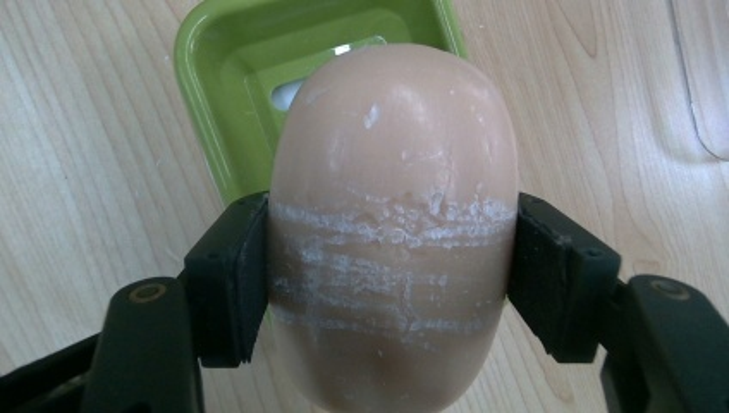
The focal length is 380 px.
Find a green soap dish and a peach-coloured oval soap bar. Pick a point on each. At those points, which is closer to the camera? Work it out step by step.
Green soap dish: pixel (253, 45), depth ≈ 13.8 cm
Peach-coloured oval soap bar: pixel (392, 198), depth ≈ 7.4 cm
Compare the depths: 7.4 < 13.8
Answer: peach-coloured oval soap bar
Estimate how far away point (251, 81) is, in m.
0.142
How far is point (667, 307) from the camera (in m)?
0.061
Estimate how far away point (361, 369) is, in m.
0.082
